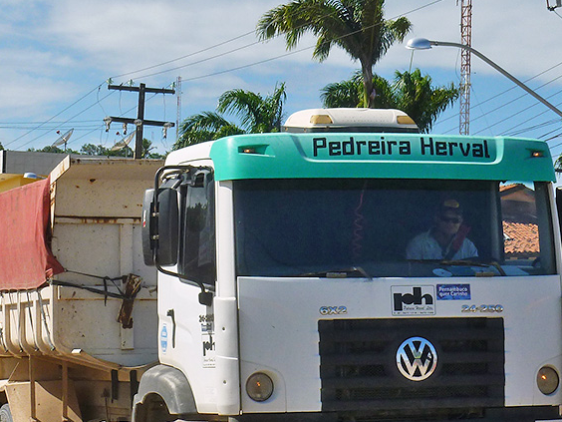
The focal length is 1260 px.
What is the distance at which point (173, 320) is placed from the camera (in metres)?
8.65

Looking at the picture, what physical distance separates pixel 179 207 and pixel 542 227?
2.40 metres

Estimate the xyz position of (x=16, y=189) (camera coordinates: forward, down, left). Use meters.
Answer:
(12.06, -0.21, 2.53)

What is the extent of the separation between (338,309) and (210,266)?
875 millimetres

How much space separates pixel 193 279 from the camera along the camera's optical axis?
816 cm

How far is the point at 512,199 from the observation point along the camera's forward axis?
328 inches

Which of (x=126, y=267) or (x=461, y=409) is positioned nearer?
(x=461, y=409)

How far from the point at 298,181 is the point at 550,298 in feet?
5.92

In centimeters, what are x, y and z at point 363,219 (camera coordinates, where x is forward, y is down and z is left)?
(799, 6, -52)

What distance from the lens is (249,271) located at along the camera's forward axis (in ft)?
25.3

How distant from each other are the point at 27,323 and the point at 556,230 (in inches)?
211

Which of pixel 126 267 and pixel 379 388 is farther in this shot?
pixel 126 267

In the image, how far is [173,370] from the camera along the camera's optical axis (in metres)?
8.47

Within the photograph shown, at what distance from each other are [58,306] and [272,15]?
22.8m

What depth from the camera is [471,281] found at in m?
7.92

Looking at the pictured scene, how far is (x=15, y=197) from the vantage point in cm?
1188

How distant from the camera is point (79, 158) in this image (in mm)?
10755

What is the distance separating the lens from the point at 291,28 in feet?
107

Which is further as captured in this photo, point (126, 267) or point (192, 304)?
point (126, 267)

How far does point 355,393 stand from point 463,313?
2.78ft

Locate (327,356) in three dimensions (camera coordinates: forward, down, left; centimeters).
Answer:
(763, 89, -28)
